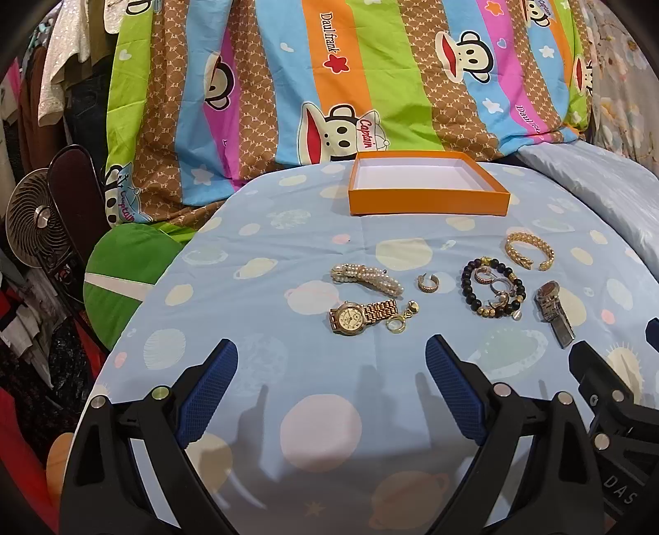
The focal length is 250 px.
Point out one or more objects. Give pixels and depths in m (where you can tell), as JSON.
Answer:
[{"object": "black bead bracelet", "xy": [494, 288]}, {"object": "empty orange box", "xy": [428, 202], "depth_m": 0.275}, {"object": "fan", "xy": [34, 230]}, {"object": "gold cuff", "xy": [529, 250], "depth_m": 0.205}, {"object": "gold watch", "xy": [360, 316], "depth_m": 0.174}, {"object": "silver watch", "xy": [554, 310]}]

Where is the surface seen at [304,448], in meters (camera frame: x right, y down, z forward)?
(-0.014, 0.099, 0.113)

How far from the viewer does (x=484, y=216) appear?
26.4 cm

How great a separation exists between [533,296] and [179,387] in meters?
0.24

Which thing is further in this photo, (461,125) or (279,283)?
(461,125)

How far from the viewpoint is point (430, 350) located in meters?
0.11

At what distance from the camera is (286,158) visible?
0.55 metres

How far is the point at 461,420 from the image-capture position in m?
0.07

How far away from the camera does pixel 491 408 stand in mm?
60

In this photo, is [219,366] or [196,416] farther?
[219,366]

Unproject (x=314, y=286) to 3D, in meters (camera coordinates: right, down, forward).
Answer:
(-0.013, 0.016, 0.216)

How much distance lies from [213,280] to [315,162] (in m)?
0.41

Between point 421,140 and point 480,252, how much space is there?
439 millimetres

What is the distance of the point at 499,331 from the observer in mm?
147

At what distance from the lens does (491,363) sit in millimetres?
131

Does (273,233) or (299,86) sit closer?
(273,233)

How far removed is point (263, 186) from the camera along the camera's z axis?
451mm

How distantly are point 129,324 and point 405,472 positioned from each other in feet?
0.92
